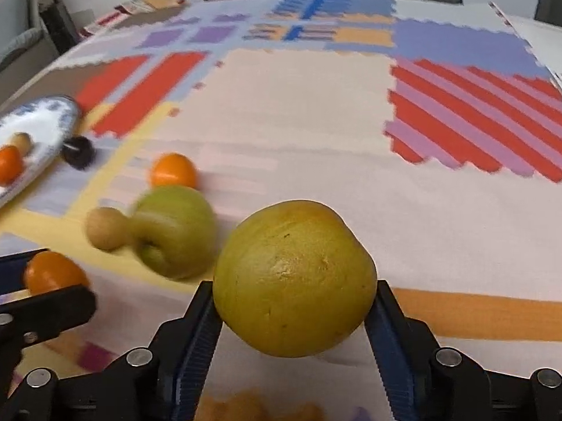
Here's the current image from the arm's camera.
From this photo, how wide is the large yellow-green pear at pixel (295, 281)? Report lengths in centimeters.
4.4 cm

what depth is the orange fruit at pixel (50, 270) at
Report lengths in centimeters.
12.8 cm

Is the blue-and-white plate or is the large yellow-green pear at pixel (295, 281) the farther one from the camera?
the blue-and-white plate

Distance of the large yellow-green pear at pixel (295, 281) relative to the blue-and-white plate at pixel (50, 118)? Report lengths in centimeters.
38.4 cm

